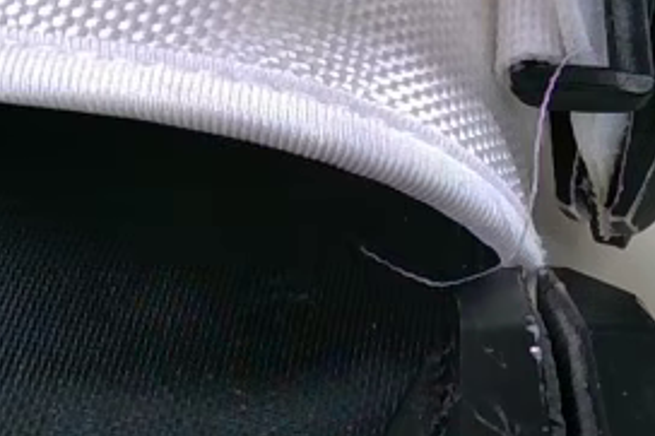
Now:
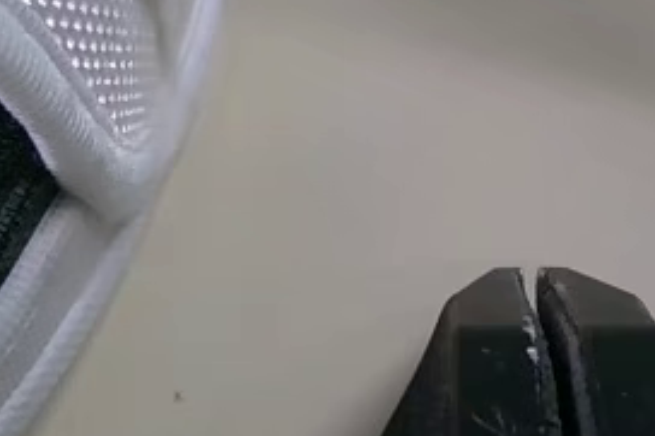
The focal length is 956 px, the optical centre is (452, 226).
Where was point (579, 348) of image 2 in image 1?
on the gripper
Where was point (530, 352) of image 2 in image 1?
on the gripper
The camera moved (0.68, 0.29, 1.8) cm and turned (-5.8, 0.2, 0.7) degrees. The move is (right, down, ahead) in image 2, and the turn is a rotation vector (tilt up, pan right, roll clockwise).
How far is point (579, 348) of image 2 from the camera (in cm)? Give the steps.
Same point in image 1: it moves with the camera, so can't triangulate
Depth by eye ≈ 7.5 cm
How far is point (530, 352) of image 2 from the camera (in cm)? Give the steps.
Same point in image 1: it moves with the camera, so can't triangulate
Depth by eye ≈ 7.6 cm
